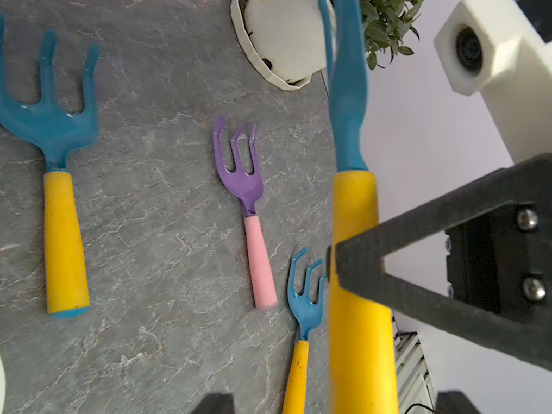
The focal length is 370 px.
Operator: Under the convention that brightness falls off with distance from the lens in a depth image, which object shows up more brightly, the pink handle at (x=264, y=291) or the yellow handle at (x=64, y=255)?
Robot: the yellow handle
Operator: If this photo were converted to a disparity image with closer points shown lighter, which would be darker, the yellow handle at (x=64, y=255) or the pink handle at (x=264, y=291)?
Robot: the pink handle
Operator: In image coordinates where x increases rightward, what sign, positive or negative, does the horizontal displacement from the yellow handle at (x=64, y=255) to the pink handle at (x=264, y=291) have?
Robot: positive
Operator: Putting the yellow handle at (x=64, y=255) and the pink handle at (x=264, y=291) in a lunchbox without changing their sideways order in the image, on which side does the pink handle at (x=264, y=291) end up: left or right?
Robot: right
